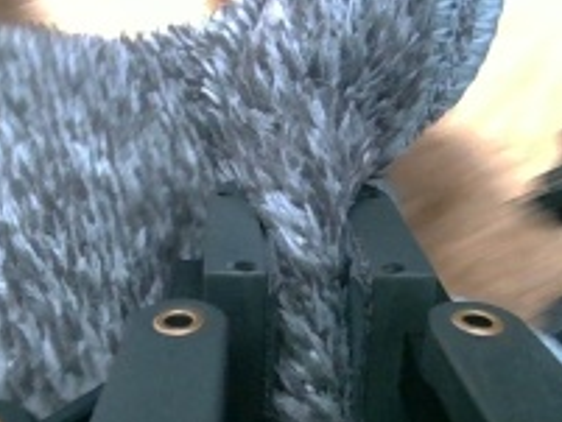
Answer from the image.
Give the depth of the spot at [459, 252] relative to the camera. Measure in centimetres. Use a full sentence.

Seen from the camera, the spot at [459, 252] lies at a depth of 23.4 centimetres.

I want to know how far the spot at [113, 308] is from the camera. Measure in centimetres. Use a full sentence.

The spot at [113, 308] sits 11.8 centimetres from the camera.

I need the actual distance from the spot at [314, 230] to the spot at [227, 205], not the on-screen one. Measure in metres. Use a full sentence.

The segment joining the spot at [314, 230] and the spot at [227, 205] has a length of 0.016 metres.

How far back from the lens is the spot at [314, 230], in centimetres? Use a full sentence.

Relative to the camera, the spot at [314, 230] sits at a depth of 9.6 centimetres.

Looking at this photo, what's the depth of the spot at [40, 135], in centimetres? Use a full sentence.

The spot at [40, 135] sits 13.1 centimetres from the camera.

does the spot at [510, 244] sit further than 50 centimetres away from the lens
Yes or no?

No

